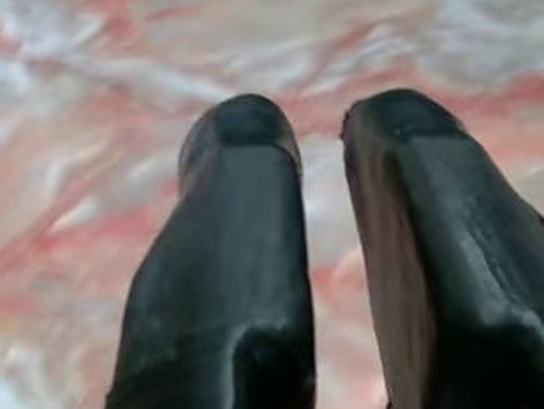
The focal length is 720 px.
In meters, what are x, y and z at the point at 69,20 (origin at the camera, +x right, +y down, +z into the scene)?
(-0.160, -0.145, 0.545)

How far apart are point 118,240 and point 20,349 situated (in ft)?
0.234

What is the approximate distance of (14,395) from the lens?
252mm

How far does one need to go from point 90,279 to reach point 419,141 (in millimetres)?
244

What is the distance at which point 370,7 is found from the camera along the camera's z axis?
1.929ft

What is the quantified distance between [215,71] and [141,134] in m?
0.097

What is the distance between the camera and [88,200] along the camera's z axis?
0.348 meters

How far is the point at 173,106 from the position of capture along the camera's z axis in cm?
43.1

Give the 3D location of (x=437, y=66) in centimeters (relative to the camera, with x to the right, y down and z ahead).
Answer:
(11.5, -9.7, 49.8)

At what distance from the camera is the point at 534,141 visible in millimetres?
419

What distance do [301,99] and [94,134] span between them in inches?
5.20

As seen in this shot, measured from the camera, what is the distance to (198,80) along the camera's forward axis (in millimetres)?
462

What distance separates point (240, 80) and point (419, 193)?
1.317 feet

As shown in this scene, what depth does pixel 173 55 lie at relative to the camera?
1.616 ft

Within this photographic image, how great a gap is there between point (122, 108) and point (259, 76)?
0.321ft

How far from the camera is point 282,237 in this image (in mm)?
70

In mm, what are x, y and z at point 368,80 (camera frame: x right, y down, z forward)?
(64, -83, 473)

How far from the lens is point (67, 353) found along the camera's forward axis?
0.269m
